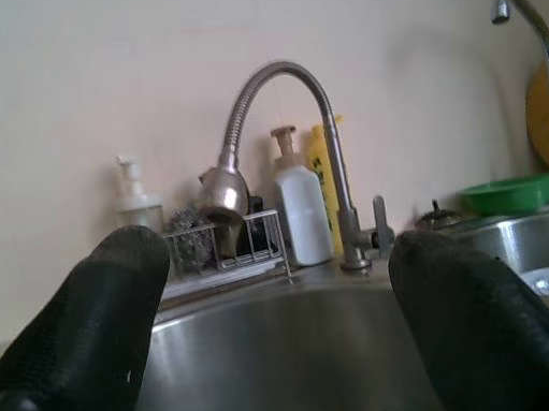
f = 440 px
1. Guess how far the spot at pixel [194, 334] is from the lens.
45.5 cm
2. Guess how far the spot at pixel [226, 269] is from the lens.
51.0 cm
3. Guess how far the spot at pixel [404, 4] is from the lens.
77.3 cm
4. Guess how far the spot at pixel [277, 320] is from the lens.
48.0 cm
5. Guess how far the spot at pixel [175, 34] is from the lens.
56.7 cm
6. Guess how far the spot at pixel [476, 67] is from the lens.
81.5 cm
